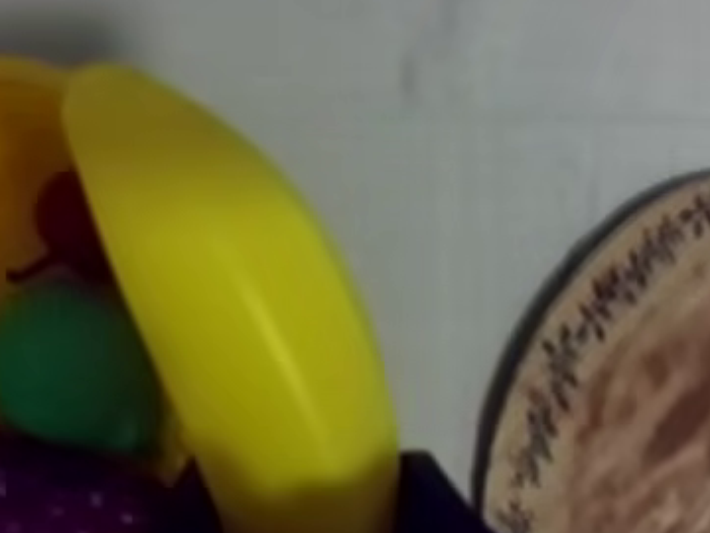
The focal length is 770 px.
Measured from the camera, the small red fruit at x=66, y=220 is 12 inches away.
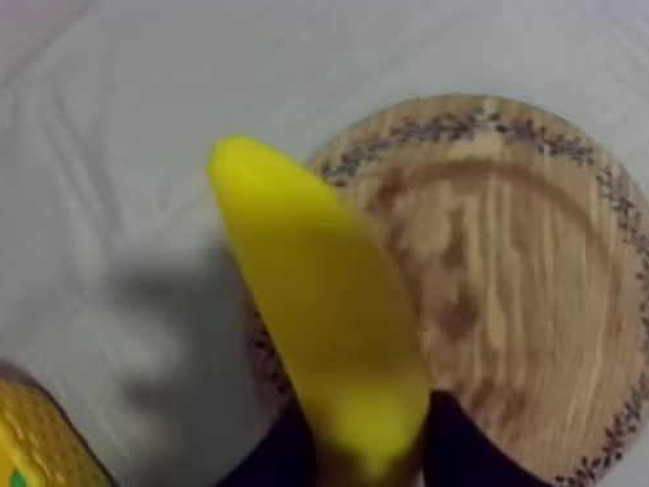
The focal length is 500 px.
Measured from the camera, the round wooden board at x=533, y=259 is 13 inches away.
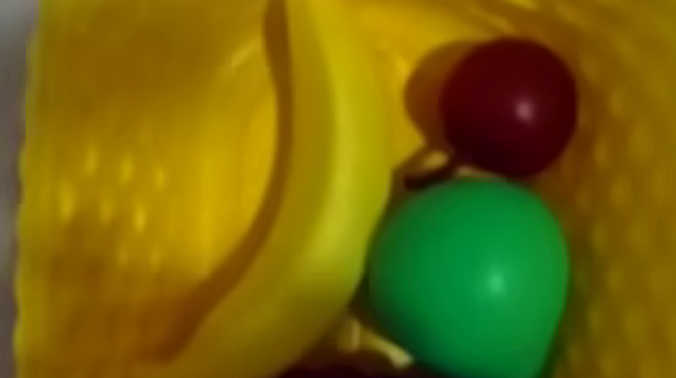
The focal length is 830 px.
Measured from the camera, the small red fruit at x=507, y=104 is 11 inches away.
